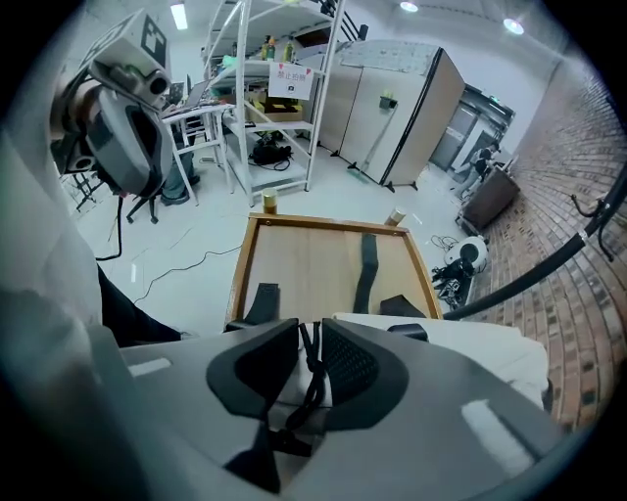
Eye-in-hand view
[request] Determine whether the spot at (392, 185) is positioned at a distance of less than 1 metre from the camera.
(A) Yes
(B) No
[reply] B
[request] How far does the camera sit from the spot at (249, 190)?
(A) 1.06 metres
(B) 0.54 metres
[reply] A
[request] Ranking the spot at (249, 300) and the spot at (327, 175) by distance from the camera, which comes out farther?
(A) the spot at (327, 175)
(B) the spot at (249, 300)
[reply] A
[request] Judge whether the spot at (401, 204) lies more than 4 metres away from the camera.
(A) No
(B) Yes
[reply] A
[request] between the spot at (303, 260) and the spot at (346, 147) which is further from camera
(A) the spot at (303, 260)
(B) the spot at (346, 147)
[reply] B
